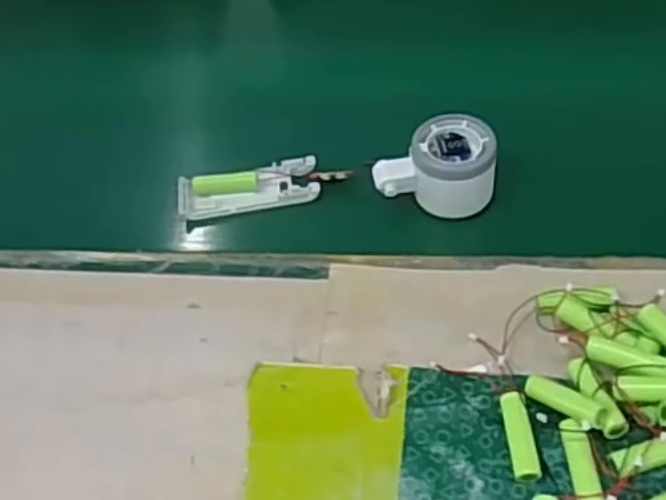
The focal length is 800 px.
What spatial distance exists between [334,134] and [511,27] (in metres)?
0.282

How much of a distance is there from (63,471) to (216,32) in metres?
0.653

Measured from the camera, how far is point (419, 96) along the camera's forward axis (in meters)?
1.096

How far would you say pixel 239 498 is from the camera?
1.445ft

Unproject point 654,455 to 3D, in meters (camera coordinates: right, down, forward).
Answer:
(0.167, 0.107, 0.408)

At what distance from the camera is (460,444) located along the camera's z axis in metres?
0.445

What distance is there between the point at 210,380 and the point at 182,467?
5.6 centimetres

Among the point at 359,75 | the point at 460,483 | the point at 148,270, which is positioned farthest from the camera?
the point at 359,75

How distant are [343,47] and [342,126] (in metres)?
0.126

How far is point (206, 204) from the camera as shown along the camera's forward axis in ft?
1.979

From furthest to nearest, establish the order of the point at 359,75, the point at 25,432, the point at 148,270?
the point at 359,75, the point at 148,270, the point at 25,432

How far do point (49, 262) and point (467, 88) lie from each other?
679 millimetres

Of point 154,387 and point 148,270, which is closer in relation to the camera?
point 154,387

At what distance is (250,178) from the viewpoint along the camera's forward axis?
608 millimetres

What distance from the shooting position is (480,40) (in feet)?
3.407

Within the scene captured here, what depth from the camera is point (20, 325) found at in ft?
1.756

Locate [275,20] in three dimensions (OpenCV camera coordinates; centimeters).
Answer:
(-7.0, -28.0, 97.5)

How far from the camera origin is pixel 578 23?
3.302 ft

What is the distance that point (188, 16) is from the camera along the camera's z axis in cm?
97.1

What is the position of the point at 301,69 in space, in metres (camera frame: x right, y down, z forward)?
(-0.042, -0.239, 1.061)

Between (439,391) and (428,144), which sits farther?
(428,144)

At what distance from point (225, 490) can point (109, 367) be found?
4.60 inches
